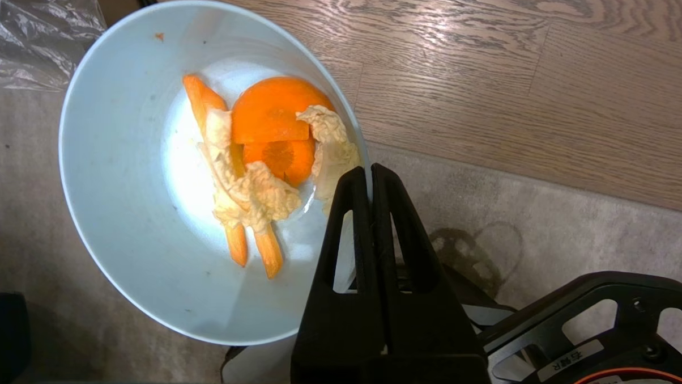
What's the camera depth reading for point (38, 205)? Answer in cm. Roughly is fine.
That's 87 cm.
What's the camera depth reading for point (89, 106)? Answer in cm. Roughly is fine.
That's 13 cm.
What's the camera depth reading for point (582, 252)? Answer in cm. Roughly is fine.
That's 68 cm.
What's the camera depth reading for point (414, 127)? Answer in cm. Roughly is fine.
That's 68 cm.
